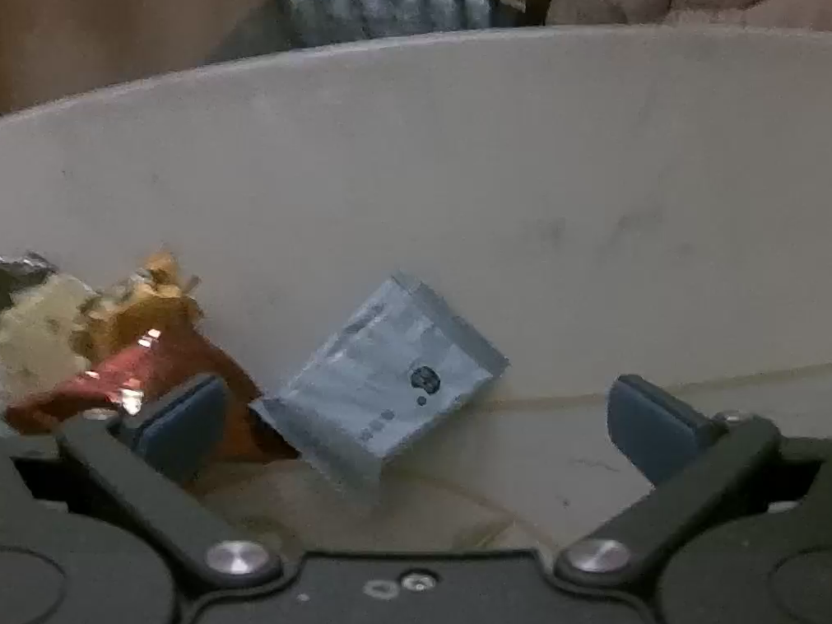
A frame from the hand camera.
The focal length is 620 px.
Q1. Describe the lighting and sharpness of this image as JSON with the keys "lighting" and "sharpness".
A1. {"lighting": "dim", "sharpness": "slightly soft and grainy"}

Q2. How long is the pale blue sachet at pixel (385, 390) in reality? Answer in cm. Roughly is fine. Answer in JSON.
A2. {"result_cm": 8}

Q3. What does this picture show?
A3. A two-fingered gripper reaches into a pale, curved-walled container holding a light blue sachet, with shiny red, gold and other wrappers to its left.

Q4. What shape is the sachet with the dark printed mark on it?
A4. Roughly rectangular

